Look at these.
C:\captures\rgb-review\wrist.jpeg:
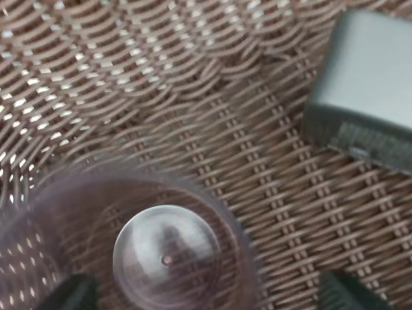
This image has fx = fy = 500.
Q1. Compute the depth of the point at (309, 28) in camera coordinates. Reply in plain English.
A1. The camera is 8.5 in from the point at (309, 28).

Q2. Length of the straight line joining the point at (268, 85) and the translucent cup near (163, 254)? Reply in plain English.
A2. Looks like 3.3 in.

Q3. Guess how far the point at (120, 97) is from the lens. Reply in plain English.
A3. I'd say 8.6 in.

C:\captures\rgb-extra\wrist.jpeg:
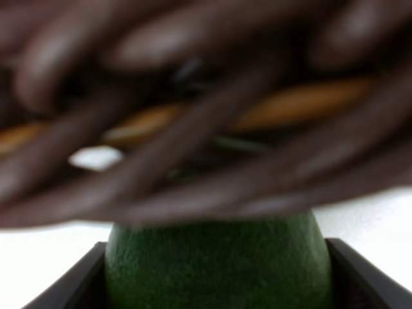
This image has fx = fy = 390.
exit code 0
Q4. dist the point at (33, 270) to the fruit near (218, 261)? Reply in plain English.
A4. Approximately 4.1 in.

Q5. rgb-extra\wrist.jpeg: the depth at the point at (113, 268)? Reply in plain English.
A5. Close to 3.6 in.

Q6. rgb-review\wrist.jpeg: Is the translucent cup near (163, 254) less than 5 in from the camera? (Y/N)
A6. N.

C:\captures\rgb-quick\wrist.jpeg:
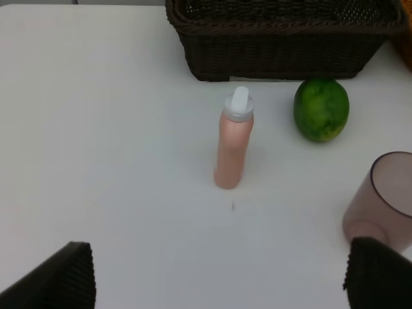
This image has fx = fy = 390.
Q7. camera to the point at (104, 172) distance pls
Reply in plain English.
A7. I'd estimate 17.2 in.

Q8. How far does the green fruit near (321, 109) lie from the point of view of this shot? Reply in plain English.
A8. It's 17.4 in away.

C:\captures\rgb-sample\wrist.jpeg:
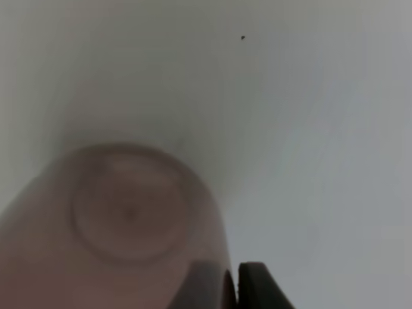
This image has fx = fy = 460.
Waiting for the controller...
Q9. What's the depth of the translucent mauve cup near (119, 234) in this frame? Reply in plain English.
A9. Roughly 6.5 in.

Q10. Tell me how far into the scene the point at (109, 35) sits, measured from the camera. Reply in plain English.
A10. It's about 5.7 in away.

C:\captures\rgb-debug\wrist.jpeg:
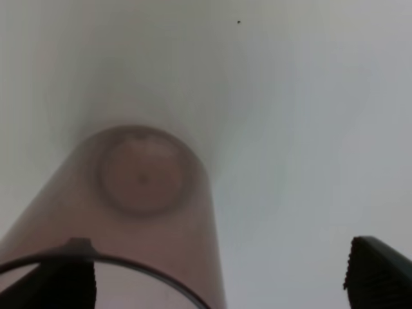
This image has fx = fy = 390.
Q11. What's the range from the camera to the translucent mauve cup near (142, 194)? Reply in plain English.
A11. The depth is 7.4 in.

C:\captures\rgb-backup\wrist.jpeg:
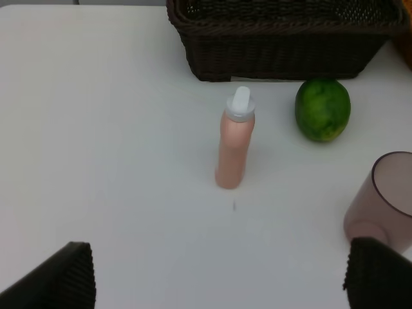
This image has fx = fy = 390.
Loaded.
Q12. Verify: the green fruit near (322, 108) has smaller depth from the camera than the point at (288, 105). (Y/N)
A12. Y.

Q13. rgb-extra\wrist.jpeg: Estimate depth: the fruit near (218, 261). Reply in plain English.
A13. Its depth is about 3.3 in.

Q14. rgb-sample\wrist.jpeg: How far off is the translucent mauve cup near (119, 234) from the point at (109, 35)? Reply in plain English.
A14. The distance is about 2.7 in.

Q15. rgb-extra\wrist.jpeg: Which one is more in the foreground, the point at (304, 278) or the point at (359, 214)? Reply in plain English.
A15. the point at (304, 278)

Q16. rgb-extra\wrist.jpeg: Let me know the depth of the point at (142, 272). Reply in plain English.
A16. 3.4 in.

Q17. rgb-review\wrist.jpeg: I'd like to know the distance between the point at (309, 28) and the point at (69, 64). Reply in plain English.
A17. Roughly 3.9 in.

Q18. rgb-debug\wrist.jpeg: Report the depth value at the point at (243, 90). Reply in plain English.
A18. 6.7 in, roughly.

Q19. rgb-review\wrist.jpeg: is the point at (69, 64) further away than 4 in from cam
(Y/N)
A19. Y.

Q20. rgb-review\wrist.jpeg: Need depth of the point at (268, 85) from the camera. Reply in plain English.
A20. Roughly 8.6 in from the viewpoint.

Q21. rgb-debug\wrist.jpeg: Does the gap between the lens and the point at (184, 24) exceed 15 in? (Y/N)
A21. N.

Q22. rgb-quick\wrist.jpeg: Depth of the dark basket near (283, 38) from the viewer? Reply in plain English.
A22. 18.5 in, roughly.

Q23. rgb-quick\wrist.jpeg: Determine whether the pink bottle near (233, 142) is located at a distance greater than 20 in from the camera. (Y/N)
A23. N.

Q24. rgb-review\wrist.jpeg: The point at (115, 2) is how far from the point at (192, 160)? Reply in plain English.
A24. Around 2.9 in.

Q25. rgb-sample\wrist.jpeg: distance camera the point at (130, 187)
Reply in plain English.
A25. 6.3 in.

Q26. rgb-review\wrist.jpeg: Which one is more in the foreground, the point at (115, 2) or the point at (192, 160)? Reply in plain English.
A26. Should be the point at (115, 2).

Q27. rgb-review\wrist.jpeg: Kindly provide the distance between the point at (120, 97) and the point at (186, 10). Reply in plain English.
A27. It comes to 1.9 in.

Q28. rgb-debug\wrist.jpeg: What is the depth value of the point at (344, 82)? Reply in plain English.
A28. Close to 6.7 in.

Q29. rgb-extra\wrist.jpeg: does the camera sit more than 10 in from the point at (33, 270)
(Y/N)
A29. N.

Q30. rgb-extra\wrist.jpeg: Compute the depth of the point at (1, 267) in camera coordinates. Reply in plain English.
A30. Looks like 6.2 in.

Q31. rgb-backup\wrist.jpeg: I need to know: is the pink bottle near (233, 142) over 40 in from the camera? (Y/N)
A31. N.

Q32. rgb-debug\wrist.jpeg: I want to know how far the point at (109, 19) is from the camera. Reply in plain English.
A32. About 6.1 in from the camera.

